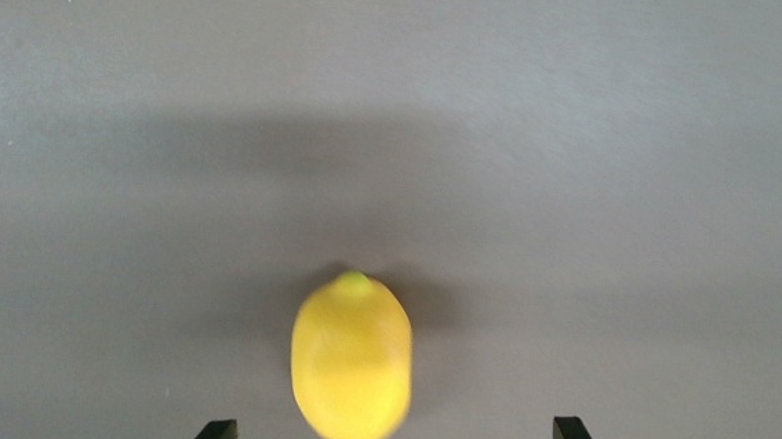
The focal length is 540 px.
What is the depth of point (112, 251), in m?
0.289
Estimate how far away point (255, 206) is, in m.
0.284
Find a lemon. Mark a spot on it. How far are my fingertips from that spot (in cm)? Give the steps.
Where the fingertips would meet: at (395, 427), depth ≈ 16.4 cm
Lemon: at (352, 330), depth ≈ 24.7 cm
Forward = object depth − fingertip depth = 24.7 − 16.4 = 8.3 cm
Right of the fingertips ≈ -2.6 cm
Down from the fingertips ≈ -1.5 cm
Total distance = √(forward² + right² + down²) = √(8.3² + (-2.6)² + (-1.5)²) = 8.8 cm
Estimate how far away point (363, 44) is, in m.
0.267
